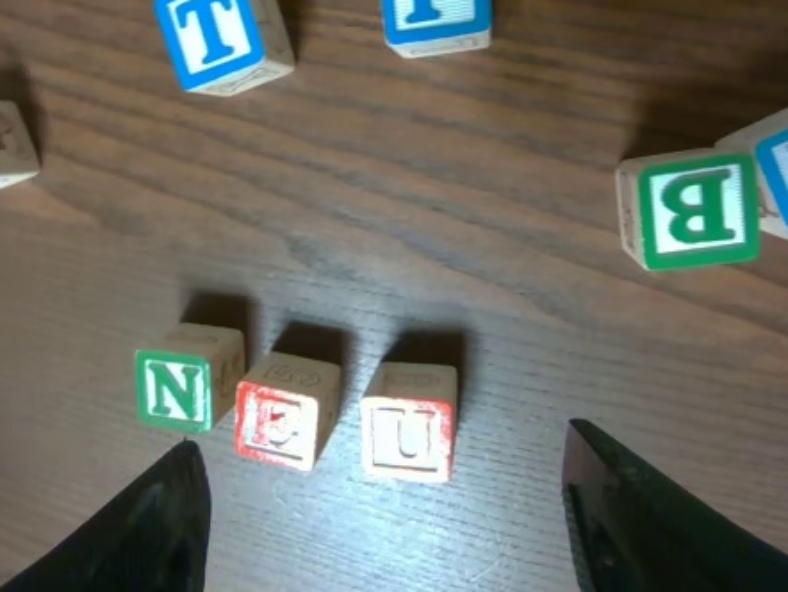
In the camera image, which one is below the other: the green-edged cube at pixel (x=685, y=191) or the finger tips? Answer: the finger tips
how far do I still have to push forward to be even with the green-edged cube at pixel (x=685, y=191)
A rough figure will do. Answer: about 8 cm
